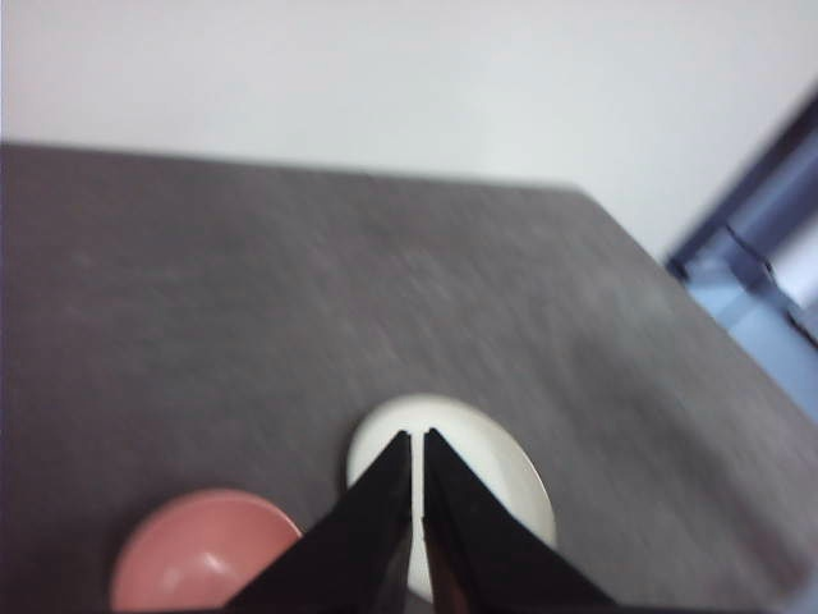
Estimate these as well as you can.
- With 30cm more along my pointing direction, would I still be short of the bowl at (202, 555)?
A) Yes B) No
- B
- How much higher or lower than the tool line is the bowl at (202, 555), as seen by the wrist camera?
A) 24cm up B) 24cm down
- B
- I'm aiming for the bowl at (202, 555): left or right from here?
A) right B) left
- B
